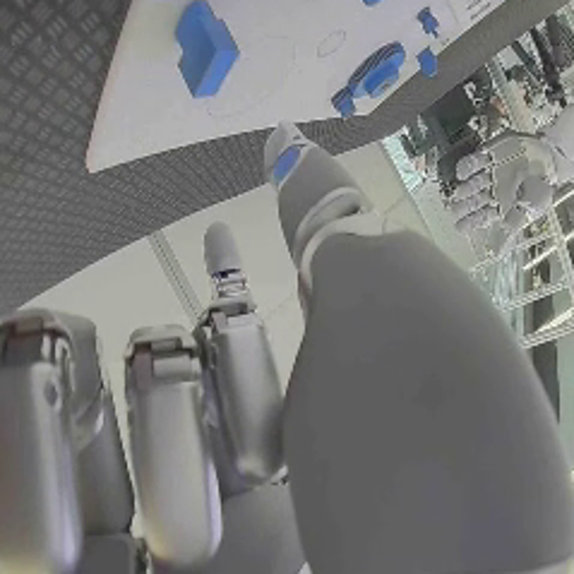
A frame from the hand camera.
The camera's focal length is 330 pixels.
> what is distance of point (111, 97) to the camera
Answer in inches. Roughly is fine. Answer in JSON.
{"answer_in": 5}
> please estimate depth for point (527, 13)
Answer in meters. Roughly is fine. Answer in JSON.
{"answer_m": 0.37}
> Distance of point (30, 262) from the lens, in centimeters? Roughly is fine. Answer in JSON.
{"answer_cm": 19}
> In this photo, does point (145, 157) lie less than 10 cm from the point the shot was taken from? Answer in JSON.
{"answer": false}
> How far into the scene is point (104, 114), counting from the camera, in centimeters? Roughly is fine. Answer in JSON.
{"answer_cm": 13}
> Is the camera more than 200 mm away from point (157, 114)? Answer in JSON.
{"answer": false}
